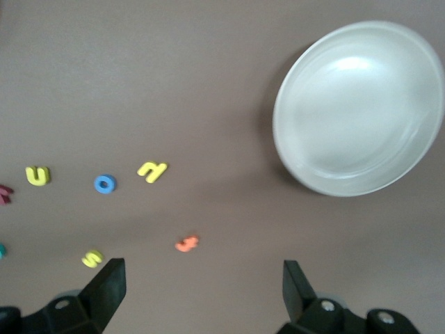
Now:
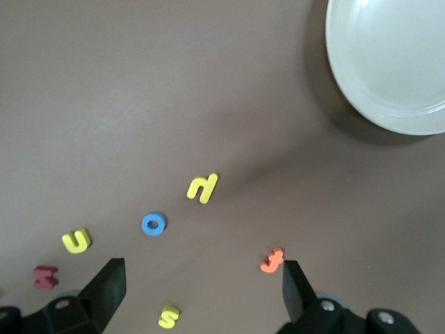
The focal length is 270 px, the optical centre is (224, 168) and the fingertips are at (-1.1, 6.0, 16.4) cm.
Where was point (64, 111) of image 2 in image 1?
[62, 72]
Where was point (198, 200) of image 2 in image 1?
[145, 179]
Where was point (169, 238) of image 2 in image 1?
[113, 199]
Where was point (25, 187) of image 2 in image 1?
[8, 118]
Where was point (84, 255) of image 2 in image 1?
[40, 188]
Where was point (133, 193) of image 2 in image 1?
[96, 155]
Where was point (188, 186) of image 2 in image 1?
[141, 165]
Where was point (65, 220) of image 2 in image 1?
[33, 155]
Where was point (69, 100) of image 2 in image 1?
[69, 65]
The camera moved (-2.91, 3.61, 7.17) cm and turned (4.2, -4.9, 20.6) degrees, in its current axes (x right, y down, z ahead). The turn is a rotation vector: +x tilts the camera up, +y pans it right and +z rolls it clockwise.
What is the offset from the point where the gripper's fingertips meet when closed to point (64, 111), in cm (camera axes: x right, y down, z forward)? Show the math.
Match in image 1: (62, 72)
Lens distortion: small
With the camera's turn undone = (62, 72) rotated by (-4.2, 4.9, -20.6) degrees = (76, 152)
Shift in y = 152 - 111 = 41 px
Pixels from centre = 152 - 168 = -16 px
Depth = (focal length * move down - pixels from centre * move ahead) / shift = (270 * 3.61 - (-16) * 7.17) / 41 = (974.7 - (-114.72)) / 41 = 1089.42 / 41 = 26.6 cm
Right of the camera = (x - centre x) * depth / focal length = (64 - 224) * 26.6 / 270 = -15.8 cm
Down from the camera = (y - centre y) * depth / focal length = (111 - 168) * 26.6 / 270 = -5.6 cm
From the fingertips = (right, down, depth) - fingertips = (-15.8, -5.6, 26.6) - (-1.1, 6.0, 16.4) = (-14.7, -11.6, 10.2) cm
Between the fingers? no
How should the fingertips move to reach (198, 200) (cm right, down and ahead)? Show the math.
Match in image 1: (145, 179)
Lens distortion: small
With the camera's turn undone = (145, 179) rotated by (-4.2, 4.9, -20.6) degrees = (181, 221)
Shift in y = 221 - 200 = 21 px
Pixels from centre = 221 - 168 = 53 px
Depth = (focal length * move down - pixels from centre * move ahead) / shift = (270 * 3.61 - 53 * 7.17) / 21 = (974.7 - 380.01) / 21 = 594.69 / 21 = 28.3 cm
Right of the camera = (x - centre x) * depth / focal length = (198 - 224) * 28.3 / 270 = -2.7 cm
Down from the camera = (y - centre y) * depth / focal length = (200 - 168) * 28.3 / 270 = 3.4 cm
From the fingertips = (right, down, depth) - fingertips = (-2.7, 3.4, 28.3) - (-1.1, 6.0, 16.4) = (-1.6, -2.6, 11.9) cm
Between the fingers? no
